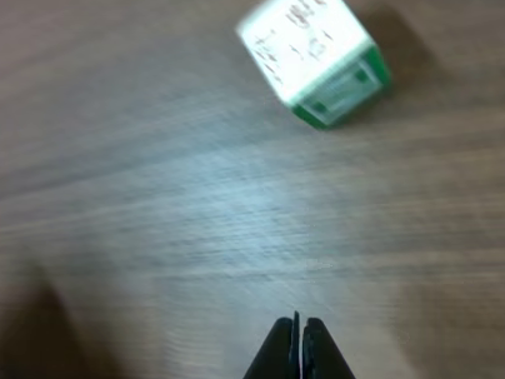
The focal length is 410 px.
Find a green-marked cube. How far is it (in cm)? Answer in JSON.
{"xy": [313, 49], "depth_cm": 11.3}
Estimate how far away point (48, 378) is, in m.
0.187
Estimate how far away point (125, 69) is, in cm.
18.5
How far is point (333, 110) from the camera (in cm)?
13.3
